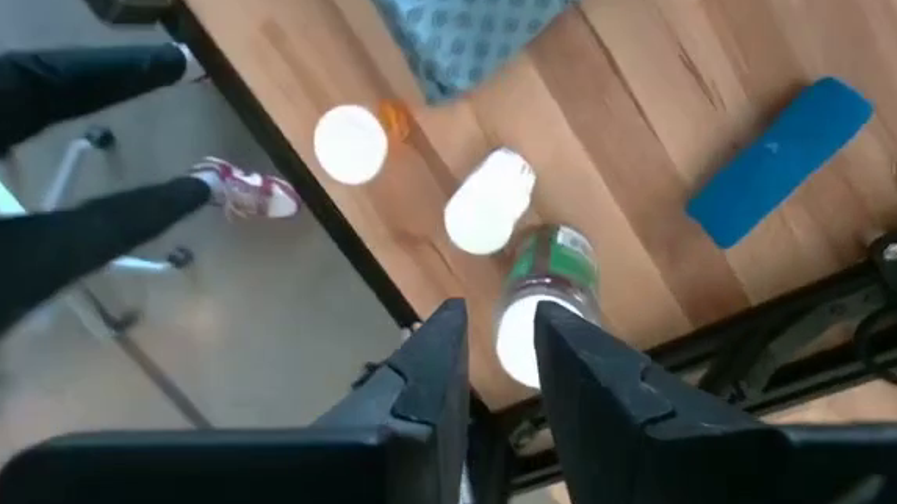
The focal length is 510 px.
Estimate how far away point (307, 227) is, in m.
1.38
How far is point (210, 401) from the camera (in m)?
1.72
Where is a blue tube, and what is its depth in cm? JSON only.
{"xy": [778, 160], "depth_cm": 29.7}
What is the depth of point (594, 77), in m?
0.33
